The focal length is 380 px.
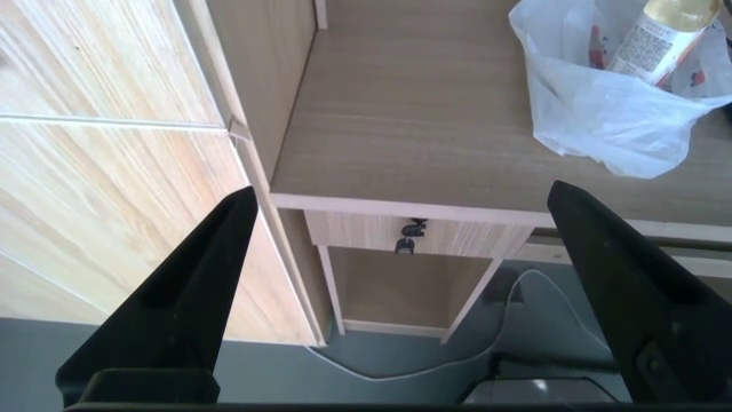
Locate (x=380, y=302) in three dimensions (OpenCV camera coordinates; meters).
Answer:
(0.048, 0.212, 0.940)

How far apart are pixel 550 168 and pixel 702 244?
0.23m

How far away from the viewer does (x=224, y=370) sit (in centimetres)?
97.3

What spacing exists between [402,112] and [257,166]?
201 millimetres

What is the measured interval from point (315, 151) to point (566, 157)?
0.29m

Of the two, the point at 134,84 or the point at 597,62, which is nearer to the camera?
the point at 134,84

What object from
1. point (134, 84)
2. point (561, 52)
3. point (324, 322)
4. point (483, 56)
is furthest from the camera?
point (324, 322)

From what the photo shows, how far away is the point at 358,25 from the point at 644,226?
47.2 cm

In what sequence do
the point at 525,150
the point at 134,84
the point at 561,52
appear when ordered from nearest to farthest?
1. the point at 134,84
2. the point at 525,150
3. the point at 561,52

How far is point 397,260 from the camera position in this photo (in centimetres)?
100.9

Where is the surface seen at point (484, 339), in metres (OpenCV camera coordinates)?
(0.323, 0.321, 0.998)

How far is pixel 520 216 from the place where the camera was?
40.6cm

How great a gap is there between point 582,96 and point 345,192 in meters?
0.27

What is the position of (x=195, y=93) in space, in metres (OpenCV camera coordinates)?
(-0.126, -0.094, 0.292)

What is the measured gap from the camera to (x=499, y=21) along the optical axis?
0.60m

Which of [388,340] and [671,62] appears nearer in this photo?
[671,62]

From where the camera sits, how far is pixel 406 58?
545mm

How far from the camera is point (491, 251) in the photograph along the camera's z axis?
510mm

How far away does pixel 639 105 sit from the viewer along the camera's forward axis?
1.205 ft

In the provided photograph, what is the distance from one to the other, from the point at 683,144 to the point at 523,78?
0.21 m

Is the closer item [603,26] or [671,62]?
[671,62]

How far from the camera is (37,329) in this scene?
1078 mm

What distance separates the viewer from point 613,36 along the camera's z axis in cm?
54.1
